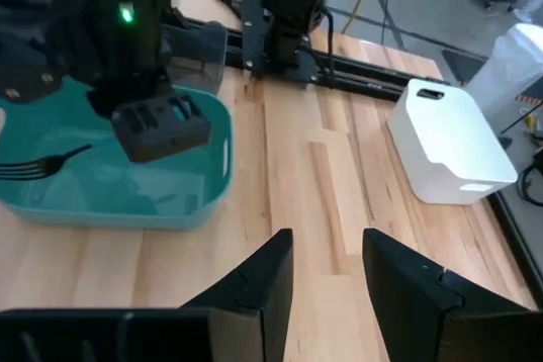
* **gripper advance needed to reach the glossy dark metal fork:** 18.3 centimetres.
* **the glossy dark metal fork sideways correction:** Left: 27.9 centimetres.
